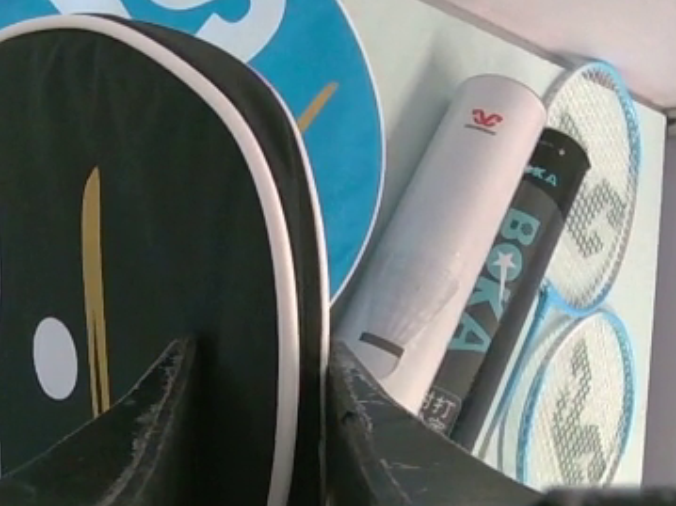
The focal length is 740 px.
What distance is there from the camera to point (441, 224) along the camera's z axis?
1.507ft

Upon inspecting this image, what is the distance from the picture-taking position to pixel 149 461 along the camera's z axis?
0.08 metres

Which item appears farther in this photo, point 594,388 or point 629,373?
point 629,373

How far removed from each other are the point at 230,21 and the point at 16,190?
0.728ft

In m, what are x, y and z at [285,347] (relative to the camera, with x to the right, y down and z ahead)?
(-0.009, 0.015, 0.120)

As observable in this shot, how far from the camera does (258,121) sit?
0.13 meters

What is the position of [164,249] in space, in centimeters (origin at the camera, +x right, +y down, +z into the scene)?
(-3.4, -0.1, 14.3)

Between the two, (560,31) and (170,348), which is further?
(560,31)

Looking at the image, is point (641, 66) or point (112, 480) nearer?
point (112, 480)

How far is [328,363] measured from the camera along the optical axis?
0.13 m

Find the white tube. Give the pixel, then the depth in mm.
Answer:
(443,241), 455 mm

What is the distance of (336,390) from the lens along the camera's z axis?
0.11 meters

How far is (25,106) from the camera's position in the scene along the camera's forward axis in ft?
0.57

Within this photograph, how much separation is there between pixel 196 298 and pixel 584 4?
1.648 feet

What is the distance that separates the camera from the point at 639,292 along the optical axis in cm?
79.7

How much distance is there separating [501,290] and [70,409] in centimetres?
37.0

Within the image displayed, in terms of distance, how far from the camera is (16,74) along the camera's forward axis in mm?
177

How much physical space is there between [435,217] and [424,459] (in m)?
0.38
